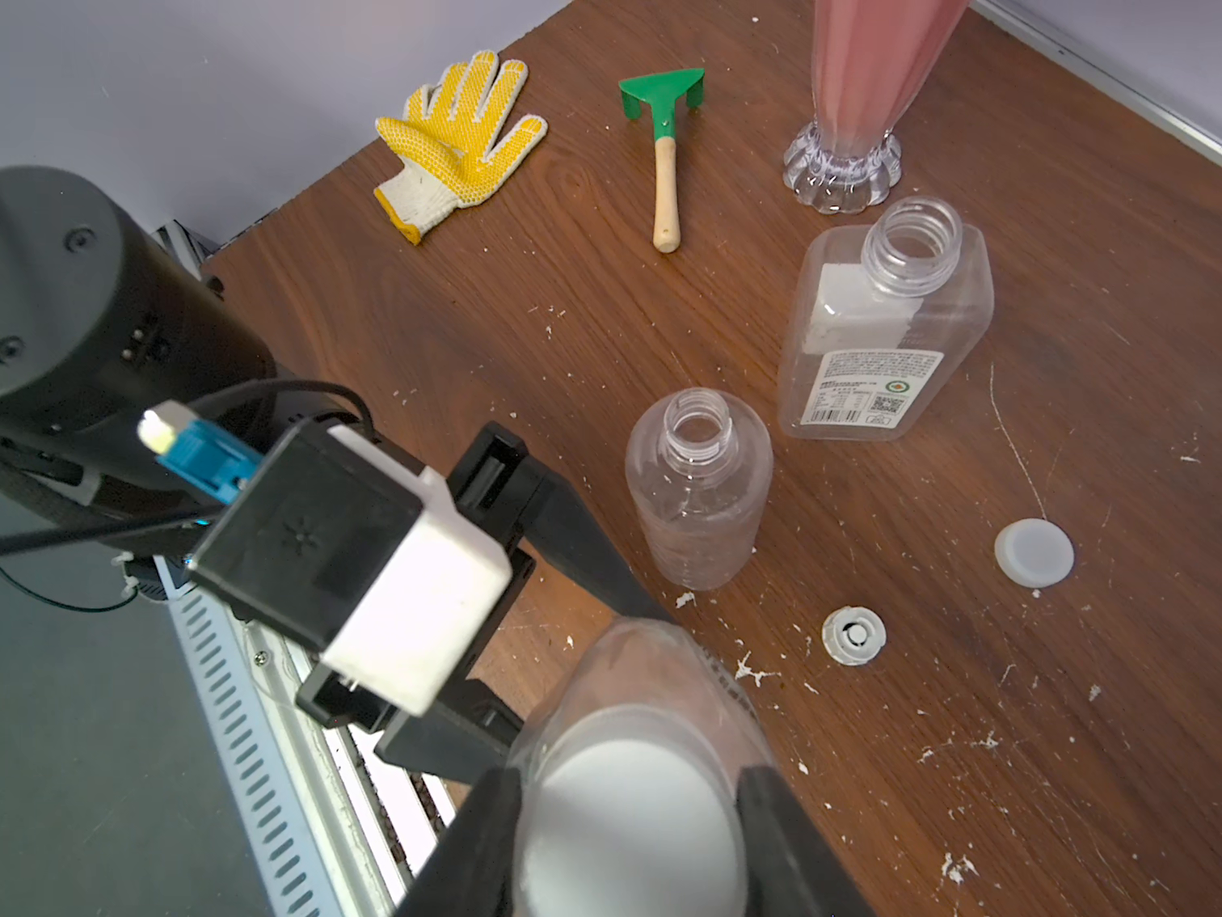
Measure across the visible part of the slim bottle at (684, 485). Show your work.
Real size ≈ 6.7 cm
Endpoints: (626, 471), (763, 504)
Apparent size = √((763 − 626)² + (504 − 471)²) = 141 px
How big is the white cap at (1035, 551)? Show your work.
Real size ≈ 4.6 cm
Endpoints: (1000, 567), (1067, 538)
Apparent size = √((1067 − 1000)² + (567 − 538)²) = 73 px
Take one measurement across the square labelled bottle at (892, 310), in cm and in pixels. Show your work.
Real size ≈ 15.1 cm
Endpoints: (864, 440), (917, 196)
Apparent size = √((917 − 864)² + (440 − 196)²) = 250 px
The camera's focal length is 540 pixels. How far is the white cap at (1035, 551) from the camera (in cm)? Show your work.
Depth = focal length × real size ÷ apparent size = 540 × 4.6 ÷ 73 = 34.0 cm
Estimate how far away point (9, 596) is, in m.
0.444
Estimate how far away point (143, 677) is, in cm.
40.8
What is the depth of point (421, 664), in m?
0.097
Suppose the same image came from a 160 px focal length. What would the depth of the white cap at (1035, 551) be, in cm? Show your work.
Depth = focal length × real size ÷ apparent size = 160 × 4.6 ÷ 73 = 10.1 cm
